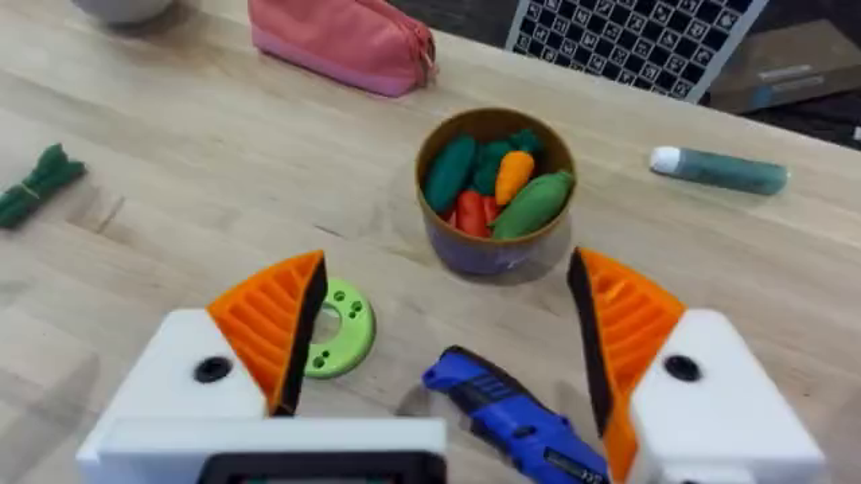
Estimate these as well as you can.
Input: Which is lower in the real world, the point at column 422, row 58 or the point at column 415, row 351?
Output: the point at column 415, row 351
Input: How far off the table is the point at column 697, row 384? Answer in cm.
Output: roughly 34.5 cm
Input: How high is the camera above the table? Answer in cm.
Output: roughly 44.2 cm
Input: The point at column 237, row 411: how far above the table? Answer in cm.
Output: roughly 34.7 cm
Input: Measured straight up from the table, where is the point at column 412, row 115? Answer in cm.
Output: roughly 0.0 cm
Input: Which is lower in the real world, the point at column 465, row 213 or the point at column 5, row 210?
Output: the point at column 5, row 210
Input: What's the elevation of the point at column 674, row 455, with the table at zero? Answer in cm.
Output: roughly 35.3 cm
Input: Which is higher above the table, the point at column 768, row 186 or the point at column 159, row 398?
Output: the point at column 159, row 398
